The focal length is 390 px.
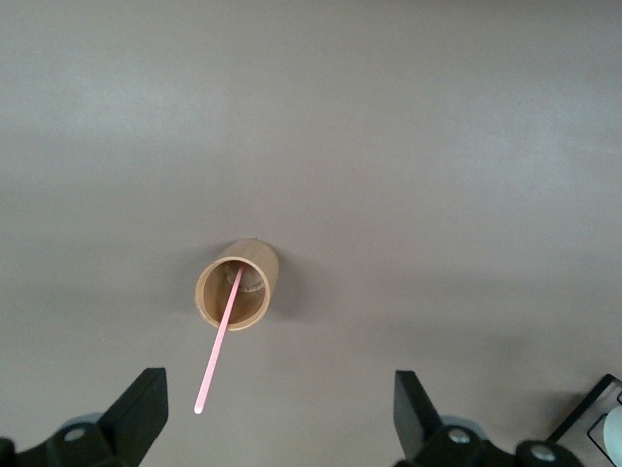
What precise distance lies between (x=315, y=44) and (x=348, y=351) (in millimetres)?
413

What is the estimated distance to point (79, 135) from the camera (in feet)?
1.659

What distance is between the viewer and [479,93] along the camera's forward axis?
0.498 m

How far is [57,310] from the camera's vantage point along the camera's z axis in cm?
54.2

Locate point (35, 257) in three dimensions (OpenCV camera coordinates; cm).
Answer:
(-38.0, 3.3, 53.0)

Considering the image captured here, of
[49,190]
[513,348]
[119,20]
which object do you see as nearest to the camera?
[119,20]

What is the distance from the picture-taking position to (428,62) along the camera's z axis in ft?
1.615

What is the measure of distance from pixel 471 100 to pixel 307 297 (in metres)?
0.337

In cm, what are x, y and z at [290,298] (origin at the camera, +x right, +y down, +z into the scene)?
(-2.9, 9.1, 54.0)

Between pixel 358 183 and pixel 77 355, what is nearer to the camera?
pixel 358 183

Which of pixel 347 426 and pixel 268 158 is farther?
pixel 347 426

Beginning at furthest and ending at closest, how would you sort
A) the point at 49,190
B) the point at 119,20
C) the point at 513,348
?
the point at 513,348, the point at 49,190, the point at 119,20

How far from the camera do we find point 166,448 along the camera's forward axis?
0.575 metres

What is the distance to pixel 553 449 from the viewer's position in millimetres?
95

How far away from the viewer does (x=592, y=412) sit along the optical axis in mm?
554

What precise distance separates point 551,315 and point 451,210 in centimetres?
21.1

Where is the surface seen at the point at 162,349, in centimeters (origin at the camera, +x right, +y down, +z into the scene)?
(-21.3, 16.6, 55.1)

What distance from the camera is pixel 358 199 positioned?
519mm

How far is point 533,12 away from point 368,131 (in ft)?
0.818

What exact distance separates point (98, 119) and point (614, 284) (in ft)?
2.410

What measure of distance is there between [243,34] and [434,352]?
0.498 m

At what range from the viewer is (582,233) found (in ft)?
1.724

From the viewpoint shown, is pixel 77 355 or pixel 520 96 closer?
pixel 520 96
